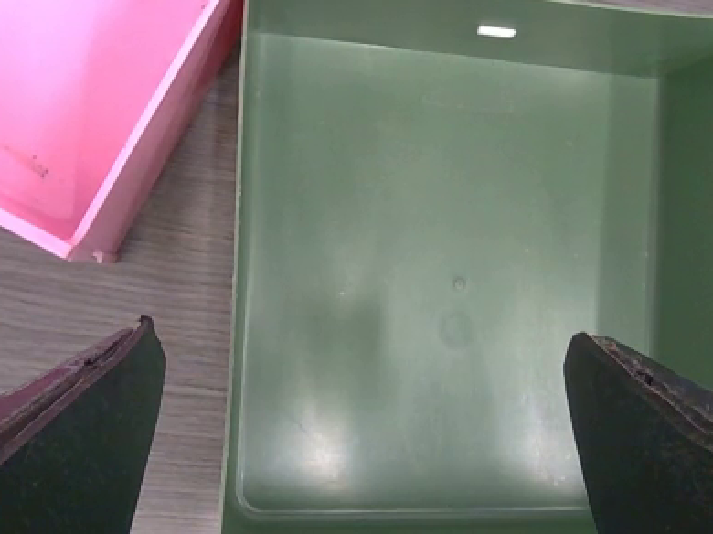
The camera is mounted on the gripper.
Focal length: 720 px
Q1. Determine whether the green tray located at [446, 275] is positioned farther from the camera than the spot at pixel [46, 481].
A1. yep

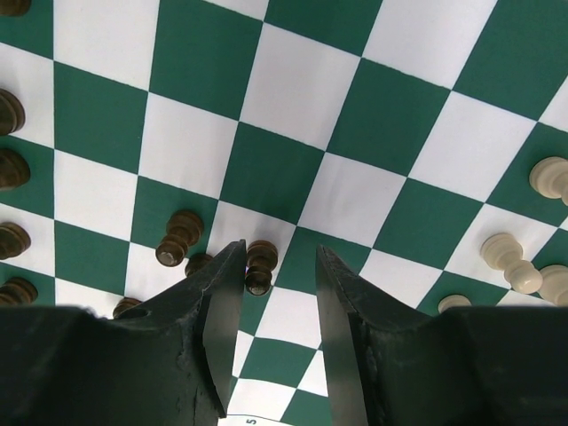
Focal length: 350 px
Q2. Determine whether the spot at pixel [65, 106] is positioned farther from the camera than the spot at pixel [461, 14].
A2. yep

